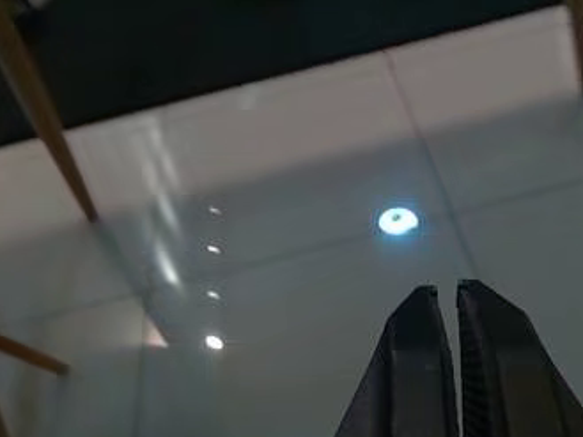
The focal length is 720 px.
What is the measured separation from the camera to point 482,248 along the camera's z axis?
1.118 m

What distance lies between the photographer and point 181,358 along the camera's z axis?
1115mm

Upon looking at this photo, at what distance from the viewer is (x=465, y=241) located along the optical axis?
44.80 inches

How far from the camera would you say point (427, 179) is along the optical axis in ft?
4.209

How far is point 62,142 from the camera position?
1321mm

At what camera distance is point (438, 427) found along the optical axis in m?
0.075

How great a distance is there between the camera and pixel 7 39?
3.763 feet

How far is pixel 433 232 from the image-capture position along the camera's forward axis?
3.859ft
